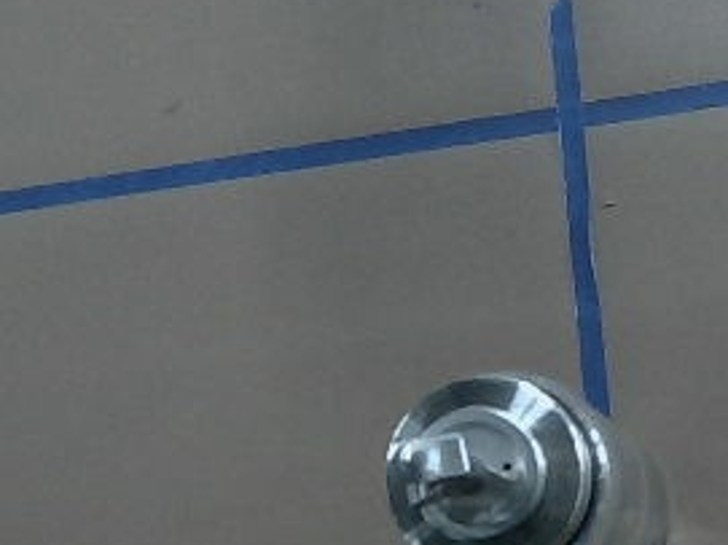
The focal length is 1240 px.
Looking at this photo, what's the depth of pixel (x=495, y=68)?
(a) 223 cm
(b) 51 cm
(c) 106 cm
(b)
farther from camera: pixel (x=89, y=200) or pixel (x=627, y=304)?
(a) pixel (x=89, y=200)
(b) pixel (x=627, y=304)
(a)
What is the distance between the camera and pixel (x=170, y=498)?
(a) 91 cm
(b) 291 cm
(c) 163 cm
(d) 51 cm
(d)
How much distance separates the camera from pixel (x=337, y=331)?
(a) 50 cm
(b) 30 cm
(a)
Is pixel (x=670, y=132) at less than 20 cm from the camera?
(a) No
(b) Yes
(a)
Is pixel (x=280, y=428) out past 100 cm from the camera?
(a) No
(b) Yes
(a)
